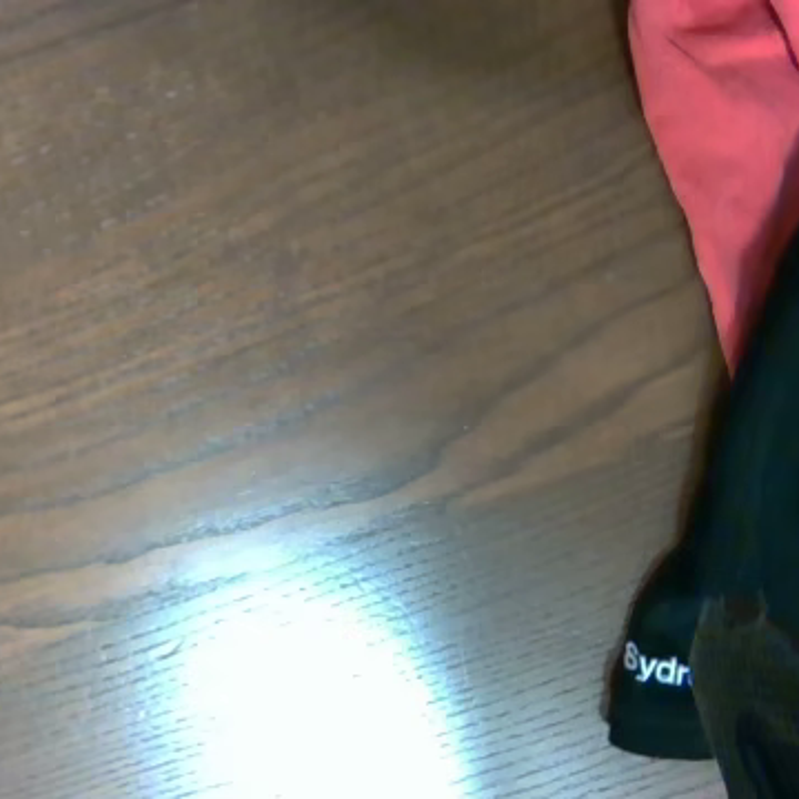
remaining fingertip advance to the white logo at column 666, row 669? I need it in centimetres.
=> 12 centimetres
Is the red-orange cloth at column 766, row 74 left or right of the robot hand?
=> Right
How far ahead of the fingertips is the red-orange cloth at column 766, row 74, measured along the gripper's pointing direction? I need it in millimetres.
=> 173 millimetres
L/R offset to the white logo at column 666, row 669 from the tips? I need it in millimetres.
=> Right 116 millimetres
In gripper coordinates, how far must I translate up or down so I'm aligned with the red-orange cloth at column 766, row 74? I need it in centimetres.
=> Up 7 centimetres
